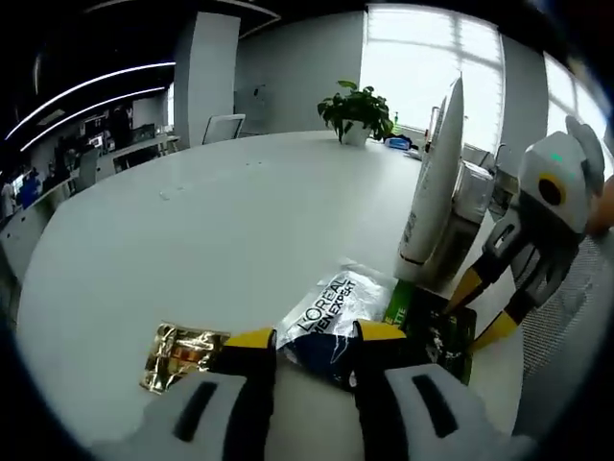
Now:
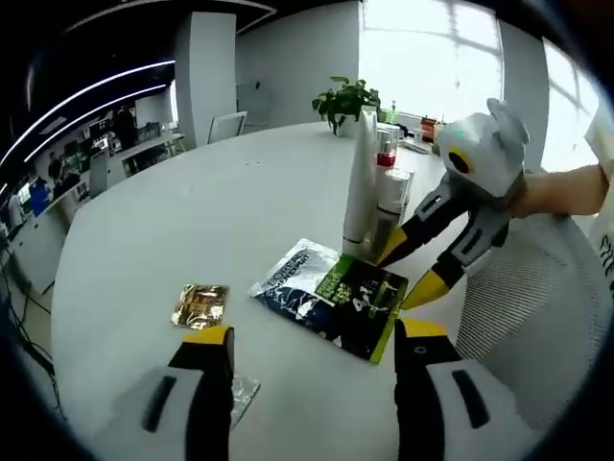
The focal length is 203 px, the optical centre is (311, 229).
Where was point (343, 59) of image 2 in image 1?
[345, 68]
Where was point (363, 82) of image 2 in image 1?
[370, 88]
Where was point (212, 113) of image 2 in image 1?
[209, 114]
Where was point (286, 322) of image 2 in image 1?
[333, 389]
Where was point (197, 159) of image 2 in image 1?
[192, 159]
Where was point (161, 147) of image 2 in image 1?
[155, 149]
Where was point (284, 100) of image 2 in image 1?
[282, 109]
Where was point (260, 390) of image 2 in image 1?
out of view
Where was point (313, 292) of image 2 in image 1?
hidden
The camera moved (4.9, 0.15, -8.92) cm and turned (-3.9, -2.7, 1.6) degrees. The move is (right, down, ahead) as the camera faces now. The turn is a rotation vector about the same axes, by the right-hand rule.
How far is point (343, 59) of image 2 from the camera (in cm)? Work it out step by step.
Same point in image 1: (345, 68)
Lens distortion: too large to triangulate
Depth by eye ≈ 183.4 cm
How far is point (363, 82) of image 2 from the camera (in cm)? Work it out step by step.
Same point in image 1: (370, 88)
Lens distortion: too large to triangulate
Depth by eye ≈ 87.4 cm
